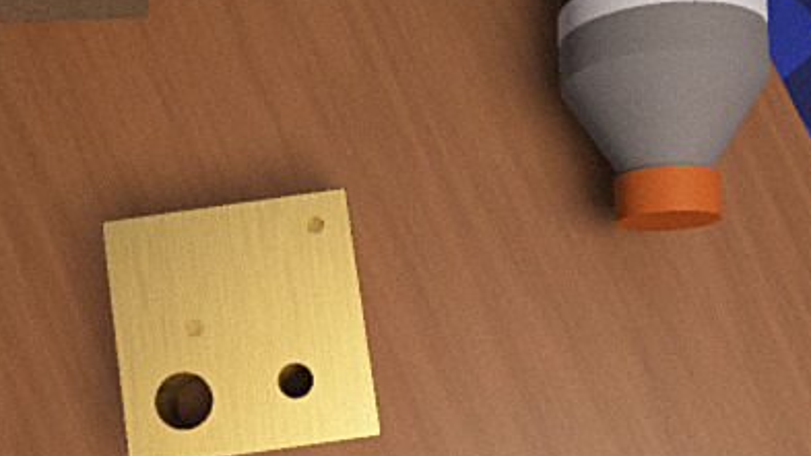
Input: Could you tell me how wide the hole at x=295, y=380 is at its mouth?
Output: 1 cm
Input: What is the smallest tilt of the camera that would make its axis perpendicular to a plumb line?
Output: 78 deg
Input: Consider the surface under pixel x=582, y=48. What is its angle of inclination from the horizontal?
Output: 63 deg
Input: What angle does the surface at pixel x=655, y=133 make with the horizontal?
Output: 40 deg
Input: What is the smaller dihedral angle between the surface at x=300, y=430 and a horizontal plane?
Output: 0 deg
